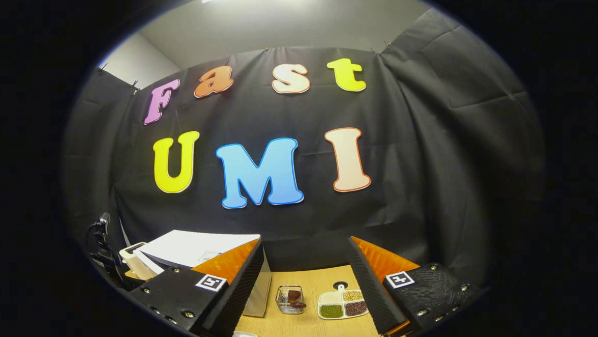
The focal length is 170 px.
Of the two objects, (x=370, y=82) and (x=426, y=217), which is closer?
(x=426, y=217)

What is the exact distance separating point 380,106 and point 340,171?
0.43 meters

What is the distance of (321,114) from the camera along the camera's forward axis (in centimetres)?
68.7

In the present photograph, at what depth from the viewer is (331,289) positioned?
40.8 centimetres

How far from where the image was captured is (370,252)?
10.6cm

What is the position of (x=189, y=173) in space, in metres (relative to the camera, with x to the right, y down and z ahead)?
(-0.481, 0.023, 0.601)

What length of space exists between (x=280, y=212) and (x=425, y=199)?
0.66 meters

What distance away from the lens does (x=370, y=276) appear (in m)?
0.07

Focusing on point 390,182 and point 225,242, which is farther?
point 390,182

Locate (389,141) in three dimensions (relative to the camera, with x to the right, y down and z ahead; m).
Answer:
(0.423, -0.145, 0.669)

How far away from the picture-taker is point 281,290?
1.233ft

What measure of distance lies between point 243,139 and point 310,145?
28.4 centimetres

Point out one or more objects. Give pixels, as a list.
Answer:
- divided dish [344,304]
- wire basket [289,299]
- table [291,332]

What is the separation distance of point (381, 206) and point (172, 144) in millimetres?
1031

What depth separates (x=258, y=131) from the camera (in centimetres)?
65.7

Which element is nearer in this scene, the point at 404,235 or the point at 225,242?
the point at 225,242

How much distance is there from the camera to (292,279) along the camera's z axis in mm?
507

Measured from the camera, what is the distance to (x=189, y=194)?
602mm
